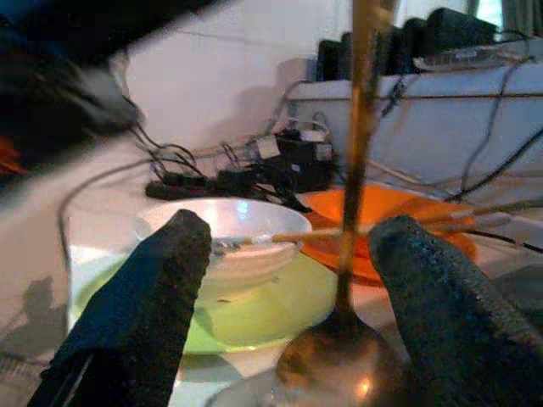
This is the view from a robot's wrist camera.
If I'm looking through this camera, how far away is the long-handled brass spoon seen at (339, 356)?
4.5 inches
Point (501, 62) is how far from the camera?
16.6 inches
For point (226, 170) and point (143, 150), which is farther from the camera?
Point (143, 150)
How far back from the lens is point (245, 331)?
9.5 inches
